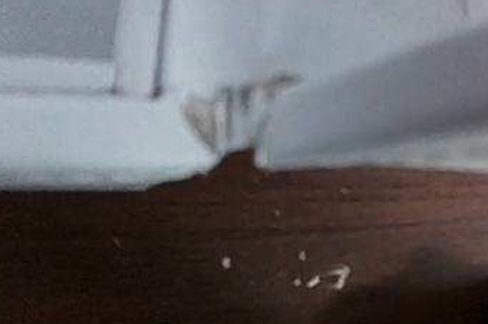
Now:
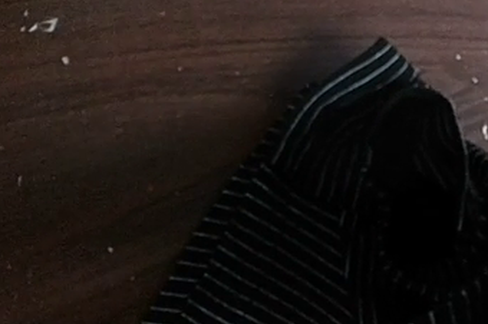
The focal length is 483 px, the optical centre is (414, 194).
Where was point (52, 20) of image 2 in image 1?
[342, 270]
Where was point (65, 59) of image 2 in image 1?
out of view
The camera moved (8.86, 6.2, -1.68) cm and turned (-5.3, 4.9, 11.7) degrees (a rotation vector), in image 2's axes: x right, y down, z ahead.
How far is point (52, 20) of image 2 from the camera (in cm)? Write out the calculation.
Same point in image 1: (342, 270)
Lens distortion: too large to triangulate
Depth by eye ≈ 11.0 cm
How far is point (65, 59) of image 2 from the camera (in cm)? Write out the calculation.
Same point in image 1: out of view, so can't triangulate
Depth by eye ≈ 11.4 cm
